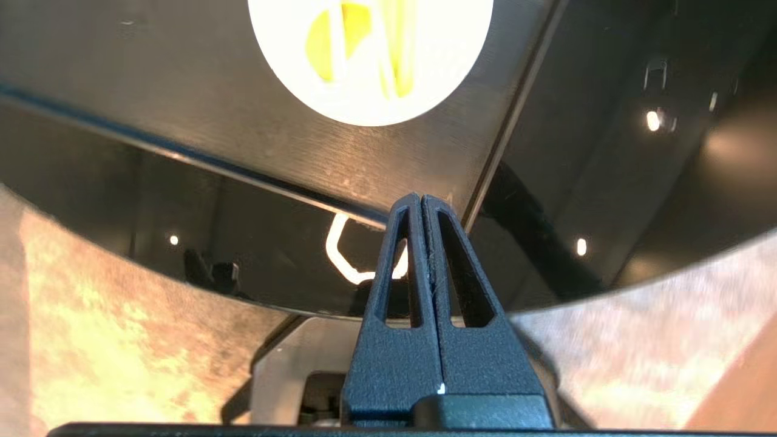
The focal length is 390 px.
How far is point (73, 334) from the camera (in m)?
0.903
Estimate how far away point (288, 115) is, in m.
0.259
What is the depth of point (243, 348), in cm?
86.6
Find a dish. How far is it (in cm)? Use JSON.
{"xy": [369, 57], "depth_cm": 23.8}
